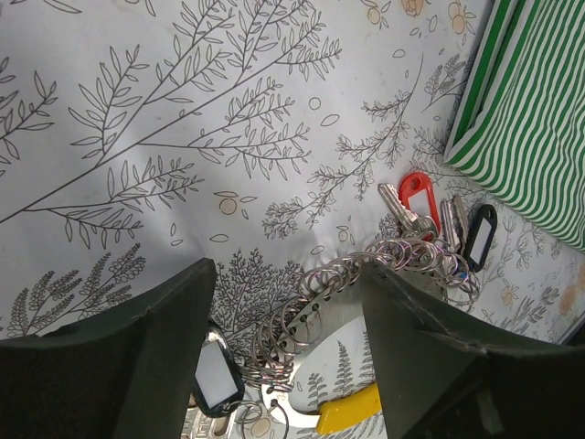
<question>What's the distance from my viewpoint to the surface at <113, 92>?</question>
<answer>12.4 centimeters from the camera.</answer>
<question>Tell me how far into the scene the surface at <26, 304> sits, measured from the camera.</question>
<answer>12.1 centimeters, roughly.</answer>
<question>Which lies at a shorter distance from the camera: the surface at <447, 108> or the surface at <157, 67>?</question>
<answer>The surface at <157, 67> is nearer the lens.</answer>
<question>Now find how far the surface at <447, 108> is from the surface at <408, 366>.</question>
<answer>Around 16.9 centimeters.</answer>
